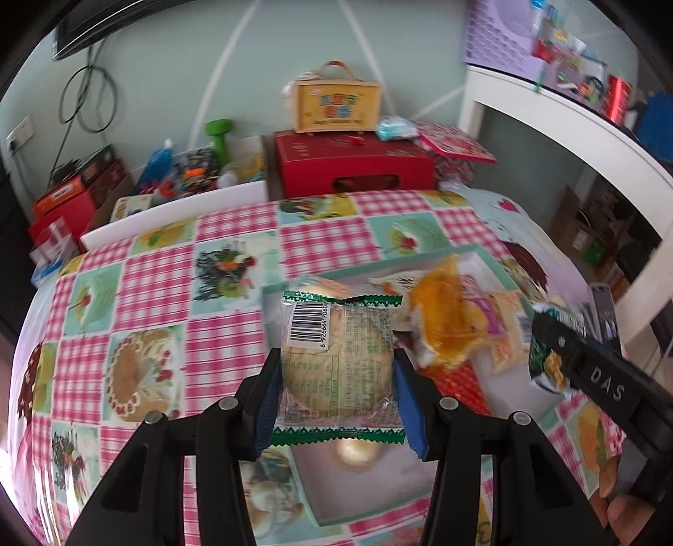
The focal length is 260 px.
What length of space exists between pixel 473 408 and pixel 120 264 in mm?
491

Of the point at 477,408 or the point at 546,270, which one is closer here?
the point at 477,408

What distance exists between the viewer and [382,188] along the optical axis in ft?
1.671

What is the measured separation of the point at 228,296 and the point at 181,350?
0.085 metres

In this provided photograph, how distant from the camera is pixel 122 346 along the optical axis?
9.04 inches

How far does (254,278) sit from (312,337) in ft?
0.706

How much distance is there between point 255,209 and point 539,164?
4.199 feet

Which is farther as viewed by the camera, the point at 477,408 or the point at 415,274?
the point at 415,274

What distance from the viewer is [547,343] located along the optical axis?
123 millimetres

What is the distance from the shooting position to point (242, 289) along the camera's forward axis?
295mm

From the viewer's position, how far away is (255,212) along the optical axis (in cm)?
37.2

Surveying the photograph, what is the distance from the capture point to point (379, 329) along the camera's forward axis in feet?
0.383

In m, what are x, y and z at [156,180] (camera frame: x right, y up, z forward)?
(-0.454, 0.275, 0.499)

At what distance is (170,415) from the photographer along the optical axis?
191mm

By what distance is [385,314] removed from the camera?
121mm

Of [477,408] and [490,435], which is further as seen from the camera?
[477,408]

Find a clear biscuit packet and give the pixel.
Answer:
(337, 361)

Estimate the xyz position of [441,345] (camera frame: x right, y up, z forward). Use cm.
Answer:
(8.2, -4.4, 18.5)
